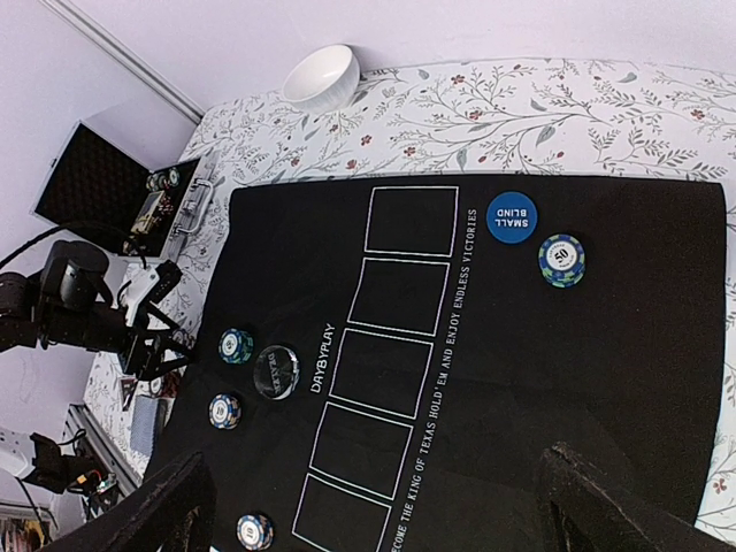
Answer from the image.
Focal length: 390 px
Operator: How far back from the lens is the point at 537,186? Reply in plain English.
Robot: The camera sees the point at 537,186 at a depth of 34.0 centimeters.
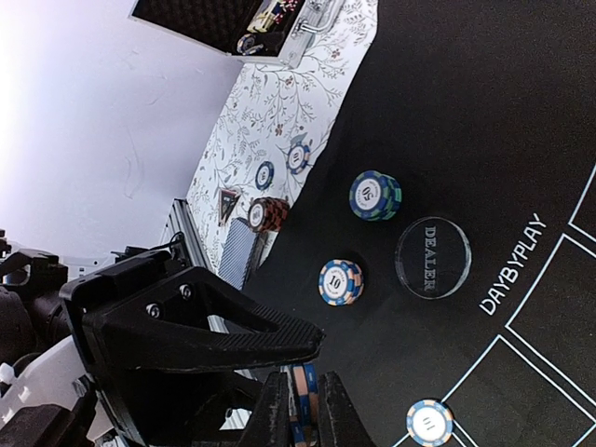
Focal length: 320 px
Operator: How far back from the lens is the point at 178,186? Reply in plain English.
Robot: The camera sees the point at 178,186 at a depth of 71.4 centimeters.
